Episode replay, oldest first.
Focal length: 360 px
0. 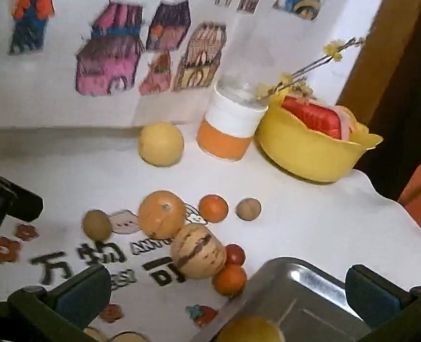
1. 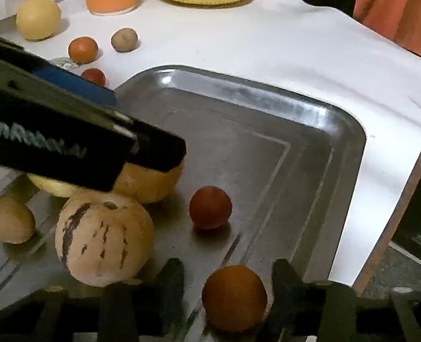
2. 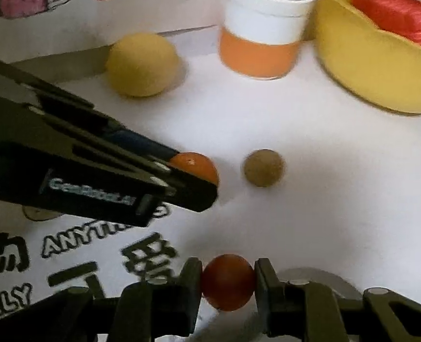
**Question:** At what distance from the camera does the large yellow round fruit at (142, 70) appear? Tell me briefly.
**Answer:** I'd estimate 0.288 m.

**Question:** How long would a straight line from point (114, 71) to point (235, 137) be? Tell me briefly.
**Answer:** approx 0.116 m

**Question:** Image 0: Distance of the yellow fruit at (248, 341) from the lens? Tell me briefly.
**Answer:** About 0.222 m from the camera.

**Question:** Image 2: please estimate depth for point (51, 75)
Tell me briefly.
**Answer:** 0.308 m.

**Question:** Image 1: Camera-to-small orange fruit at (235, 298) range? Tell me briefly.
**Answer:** Roughly 0.143 m.

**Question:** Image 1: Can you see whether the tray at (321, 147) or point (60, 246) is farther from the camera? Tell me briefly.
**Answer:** That's the tray at (321, 147).

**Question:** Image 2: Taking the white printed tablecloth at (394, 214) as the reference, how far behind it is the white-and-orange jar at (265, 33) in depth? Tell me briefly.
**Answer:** Close to 0.053 m.

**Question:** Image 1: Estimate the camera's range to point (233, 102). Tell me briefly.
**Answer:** Roughly 0.311 m.

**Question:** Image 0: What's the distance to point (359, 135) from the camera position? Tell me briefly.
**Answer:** Roughly 0.597 m.

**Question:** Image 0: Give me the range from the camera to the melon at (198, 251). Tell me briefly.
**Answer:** Somewhere near 0.302 m.

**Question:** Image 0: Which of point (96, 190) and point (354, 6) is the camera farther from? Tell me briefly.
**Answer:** Point (354, 6) is farther.

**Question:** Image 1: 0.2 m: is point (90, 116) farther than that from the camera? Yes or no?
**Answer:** no

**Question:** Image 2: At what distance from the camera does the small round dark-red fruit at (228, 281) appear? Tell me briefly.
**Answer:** 0.133 m from the camera.

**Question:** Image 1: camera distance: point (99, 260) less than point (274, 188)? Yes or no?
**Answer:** yes

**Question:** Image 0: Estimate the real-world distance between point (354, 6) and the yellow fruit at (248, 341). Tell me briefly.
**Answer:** Approximately 0.654 m.

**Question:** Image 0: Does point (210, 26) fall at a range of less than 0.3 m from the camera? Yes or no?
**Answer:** no

